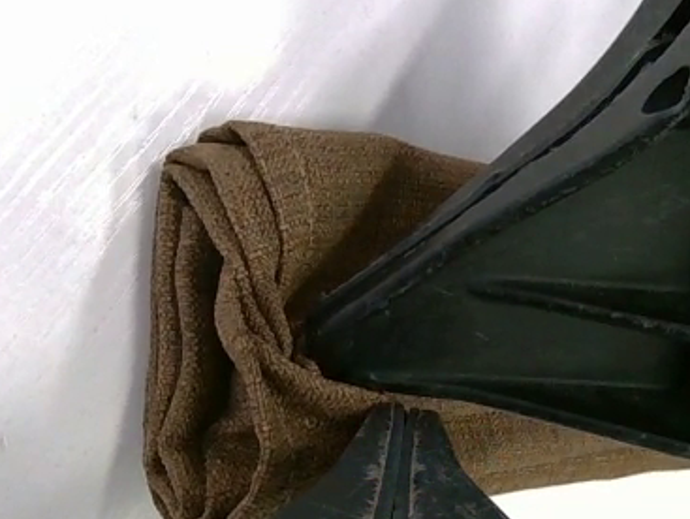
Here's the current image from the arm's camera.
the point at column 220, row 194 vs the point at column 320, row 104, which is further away point at column 320, row 104
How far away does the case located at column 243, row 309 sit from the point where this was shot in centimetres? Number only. 14.4
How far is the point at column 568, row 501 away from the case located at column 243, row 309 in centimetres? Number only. 16.1
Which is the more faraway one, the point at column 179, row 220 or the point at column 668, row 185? point at column 179, row 220
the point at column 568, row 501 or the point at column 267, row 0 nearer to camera point at column 267, row 0
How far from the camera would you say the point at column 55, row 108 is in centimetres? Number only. 14.5
